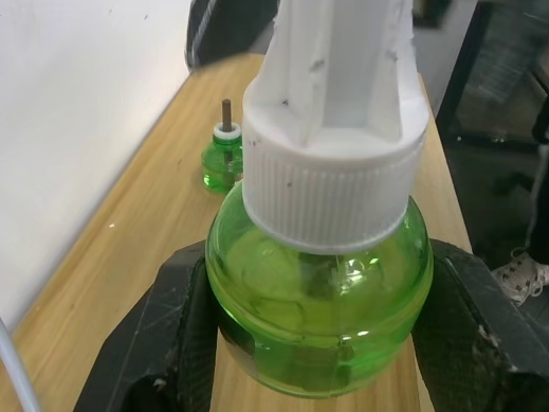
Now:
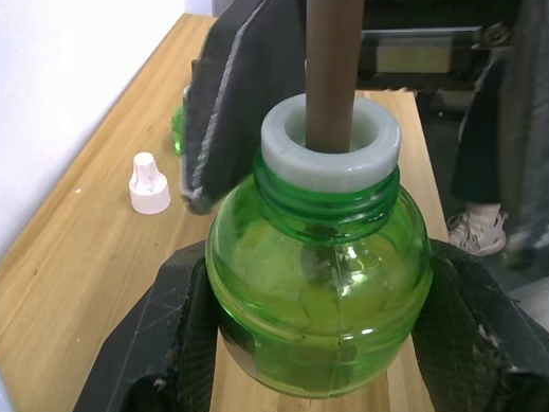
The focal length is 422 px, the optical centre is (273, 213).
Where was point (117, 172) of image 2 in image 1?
[149, 206]
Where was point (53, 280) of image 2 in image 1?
[89, 314]
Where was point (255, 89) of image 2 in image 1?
moved
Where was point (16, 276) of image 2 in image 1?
[54, 311]
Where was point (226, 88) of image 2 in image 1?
moved
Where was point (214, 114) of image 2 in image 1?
moved
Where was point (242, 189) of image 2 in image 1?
on the gripper
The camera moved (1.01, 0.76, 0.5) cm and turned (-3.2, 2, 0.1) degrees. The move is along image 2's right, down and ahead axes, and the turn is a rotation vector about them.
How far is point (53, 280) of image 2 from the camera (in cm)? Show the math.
In image 1: (89, 314)
Lens distortion: small
Corrected for the turn = (89, 314) rotated by (3.2, -2, -0.1) degrees = (74, 291)
Shift in x = 74 - 53 = 21 px
Pixels from centre = 74 - 273 = -199 px
Depth = (focal length * move right - pixels from centre * move ahead) / shift = (422 * 1.01 - (-199) * 0.5) / 21 = (426.22 - (-99.5)) / 21 = 525.72 / 21 = 25.0 cm
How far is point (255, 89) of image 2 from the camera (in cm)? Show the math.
In image 1: it moved, so can't triangulate
Estimated depth ≈ 7.8 cm
